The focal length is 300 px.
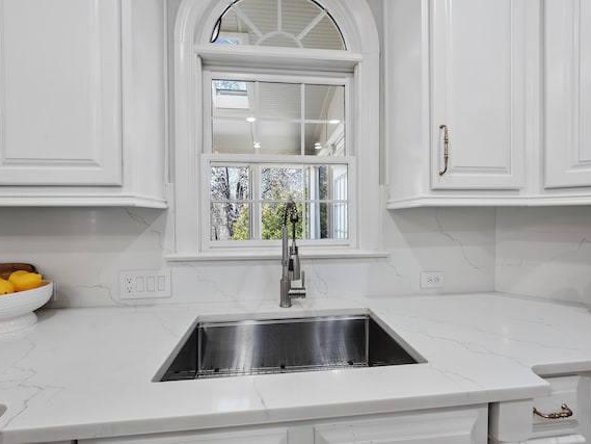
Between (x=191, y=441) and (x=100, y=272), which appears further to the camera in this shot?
(x=100, y=272)

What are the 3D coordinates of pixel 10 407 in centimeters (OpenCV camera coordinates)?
(-60, 39, 63)

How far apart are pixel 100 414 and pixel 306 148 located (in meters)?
1.29

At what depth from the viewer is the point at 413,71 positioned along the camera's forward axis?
1.20 meters

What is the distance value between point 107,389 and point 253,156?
3.48 ft

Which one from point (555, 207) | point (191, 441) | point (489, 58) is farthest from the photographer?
point (555, 207)

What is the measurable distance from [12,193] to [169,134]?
0.59 m

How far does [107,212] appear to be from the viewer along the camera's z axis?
4.26ft

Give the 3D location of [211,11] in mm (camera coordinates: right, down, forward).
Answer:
(-390, -974, 1400)

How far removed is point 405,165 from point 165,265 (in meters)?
1.13

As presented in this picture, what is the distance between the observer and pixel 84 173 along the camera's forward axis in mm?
1000

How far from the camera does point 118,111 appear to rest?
1.02 metres

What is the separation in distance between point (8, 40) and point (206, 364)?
1.29 m

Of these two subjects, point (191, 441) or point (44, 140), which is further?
point (44, 140)

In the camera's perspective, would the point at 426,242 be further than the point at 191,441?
Yes

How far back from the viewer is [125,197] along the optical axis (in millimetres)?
1033

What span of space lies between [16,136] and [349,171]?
129 cm

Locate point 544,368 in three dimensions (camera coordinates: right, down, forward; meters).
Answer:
(0.66, 0.39, 0.80)

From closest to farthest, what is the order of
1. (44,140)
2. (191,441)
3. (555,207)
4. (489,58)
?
(191,441) → (44,140) → (489,58) → (555,207)

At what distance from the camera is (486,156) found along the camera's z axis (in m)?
1.18

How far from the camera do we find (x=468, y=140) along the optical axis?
1.16 meters

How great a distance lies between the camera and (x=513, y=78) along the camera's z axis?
118 centimetres

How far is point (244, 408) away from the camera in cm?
63
